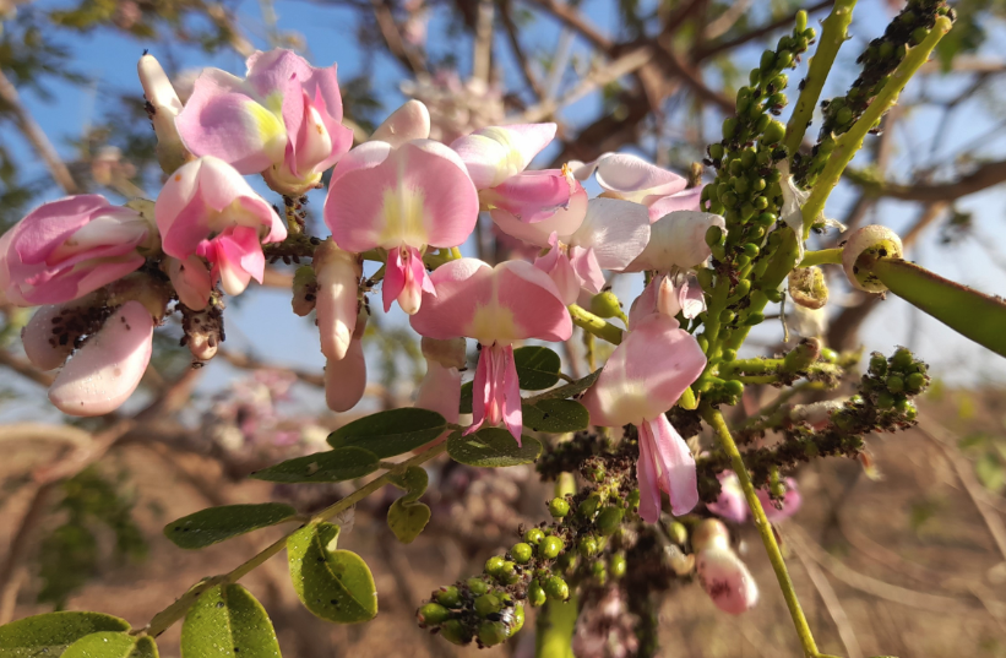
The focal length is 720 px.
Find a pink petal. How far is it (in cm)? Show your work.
Position in the image: (402, 199)
Edge pixels: (325, 207), (476, 192)
Apparent size = sqrt((476 - 325)^2 + (207 - 192)^2) = 152 px
Actual size ≈ 1.8 cm
Depth = focal length * actual size / apparent size = 720 * 1.8 / 152 = 8.5 cm
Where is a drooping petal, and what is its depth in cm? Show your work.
Position in the image: (493, 304)
Edge pixels: (423, 300), (565, 308)
Apparent size = sqrt((565 - 423)^2 + (308 - 300)^2) = 142 px
Actual size ≈ 1.8 cm
Depth = focal length * actual size / apparent size = 720 * 1.8 / 142 = 9.1 cm
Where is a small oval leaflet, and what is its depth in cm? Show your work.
Position in the image: (224, 523)
Edge pixels: (166, 536), (295, 510)
Apparent size = sqrt((295 - 166)^2 + (536 - 510)^2) = 132 px
Actual size ≈ 1.8 cm
Depth = focal length * actual size / apparent size = 720 * 1.8 / 132 = 9.8 cm
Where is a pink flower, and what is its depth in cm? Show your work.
Position in the image: (647, 402)
Edge pixels: (645, 319), (659, 515)
Apparent size = sqrt((659 - 645)^2 + (515 - 319)^2) = 196 px
Actual size ≈ 2.5 cm
Depth = focal length * actual size / apparent size = 720 * 2.5 / 196 = 9.2 cm
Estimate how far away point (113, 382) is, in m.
0.090
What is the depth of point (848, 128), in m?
0.086
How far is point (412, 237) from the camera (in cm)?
9.0
